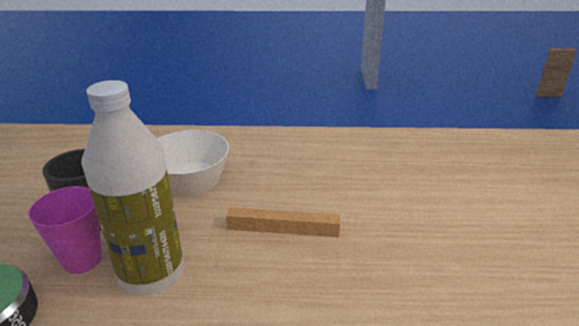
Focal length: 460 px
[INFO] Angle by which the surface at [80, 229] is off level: 81 deg
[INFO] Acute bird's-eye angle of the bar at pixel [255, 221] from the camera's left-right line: 7 deg
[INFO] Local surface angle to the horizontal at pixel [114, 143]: 63 deg
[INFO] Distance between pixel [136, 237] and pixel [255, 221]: 142 millimetres
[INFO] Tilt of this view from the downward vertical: 57 deg
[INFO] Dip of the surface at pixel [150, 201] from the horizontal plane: 90 deg
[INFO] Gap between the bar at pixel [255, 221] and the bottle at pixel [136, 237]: 60 millimetres
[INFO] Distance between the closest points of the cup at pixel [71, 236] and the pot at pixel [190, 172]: 89 millimetres
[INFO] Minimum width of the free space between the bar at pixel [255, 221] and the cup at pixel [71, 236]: 128 millimetres
